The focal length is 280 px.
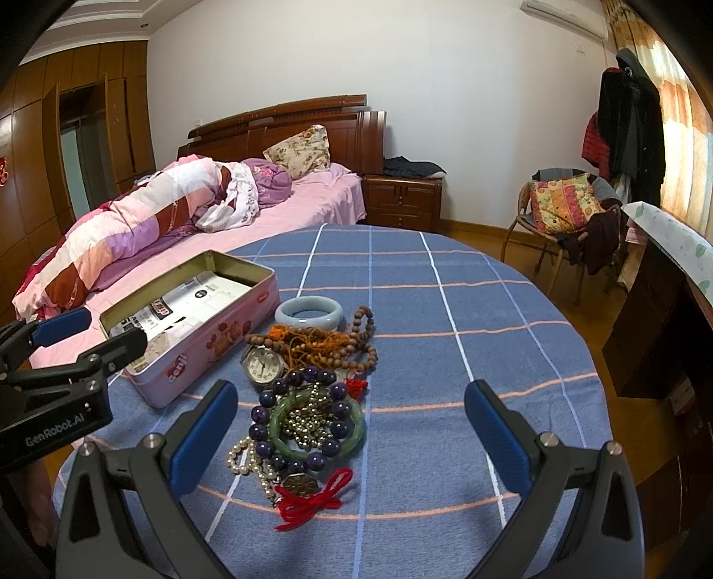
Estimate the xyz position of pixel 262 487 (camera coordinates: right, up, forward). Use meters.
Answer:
(-0.058, -0.126, 0.151)

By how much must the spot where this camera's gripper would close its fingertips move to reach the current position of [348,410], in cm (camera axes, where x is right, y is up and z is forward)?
(0.0, -3.5, 4.4)

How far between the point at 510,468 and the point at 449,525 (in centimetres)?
10.6

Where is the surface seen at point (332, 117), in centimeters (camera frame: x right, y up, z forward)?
(-11.1, 134.1, 162.8)

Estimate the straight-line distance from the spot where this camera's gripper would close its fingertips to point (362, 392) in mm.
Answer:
97

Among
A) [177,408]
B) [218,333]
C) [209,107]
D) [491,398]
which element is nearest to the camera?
[491,398]

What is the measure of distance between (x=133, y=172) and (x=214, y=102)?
1.210 metres

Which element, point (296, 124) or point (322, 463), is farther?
point (296, 124)

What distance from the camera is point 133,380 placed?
0.573 ft

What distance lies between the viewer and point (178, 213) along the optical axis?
2.914ft

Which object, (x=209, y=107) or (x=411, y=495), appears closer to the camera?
(x=411, y=495)

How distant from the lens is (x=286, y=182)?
4.245 feet

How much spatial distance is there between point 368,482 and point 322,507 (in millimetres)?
36

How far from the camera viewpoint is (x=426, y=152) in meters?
1.759

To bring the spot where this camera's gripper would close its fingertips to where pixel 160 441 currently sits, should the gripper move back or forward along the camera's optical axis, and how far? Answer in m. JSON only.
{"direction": "back", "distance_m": 0.069}

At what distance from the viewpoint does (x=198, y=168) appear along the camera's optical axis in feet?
3.061

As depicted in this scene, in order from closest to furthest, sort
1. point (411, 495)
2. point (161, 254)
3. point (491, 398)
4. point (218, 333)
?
point (491, 398)
point (411, 495)
point (218, 333)
point (161, 254)

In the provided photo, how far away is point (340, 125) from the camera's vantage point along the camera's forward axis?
5.331 feet

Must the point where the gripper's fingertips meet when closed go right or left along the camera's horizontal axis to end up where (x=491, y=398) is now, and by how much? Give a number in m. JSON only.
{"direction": "right", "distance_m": 0.051}

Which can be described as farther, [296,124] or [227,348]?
[296,124]

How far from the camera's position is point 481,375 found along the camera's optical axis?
0.221m

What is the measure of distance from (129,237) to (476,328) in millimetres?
1075

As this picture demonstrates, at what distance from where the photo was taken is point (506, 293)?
31.2 centimetres

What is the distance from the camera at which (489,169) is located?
168.6 cm

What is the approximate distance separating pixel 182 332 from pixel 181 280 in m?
0.095

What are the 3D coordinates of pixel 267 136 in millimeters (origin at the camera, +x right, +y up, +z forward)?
(-622, 1305, 1772)

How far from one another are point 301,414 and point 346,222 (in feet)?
4.506
